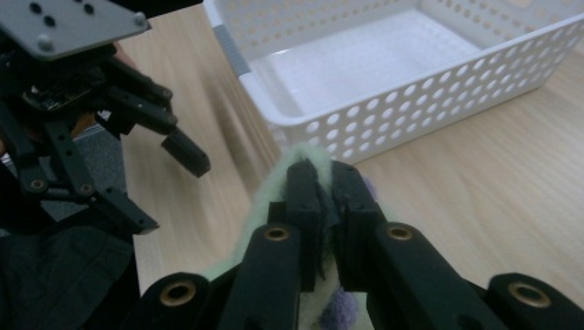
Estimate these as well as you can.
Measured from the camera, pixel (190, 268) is 21.6 centimetres away.
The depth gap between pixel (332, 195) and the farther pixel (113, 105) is 11.0 centimetres.
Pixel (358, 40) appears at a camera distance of 36.6 centimetres.
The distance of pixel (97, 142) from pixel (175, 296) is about 132.9 centimetres.
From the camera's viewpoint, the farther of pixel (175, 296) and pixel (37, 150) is pixel (37, 150).
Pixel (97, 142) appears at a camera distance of 116.0 centimetres.
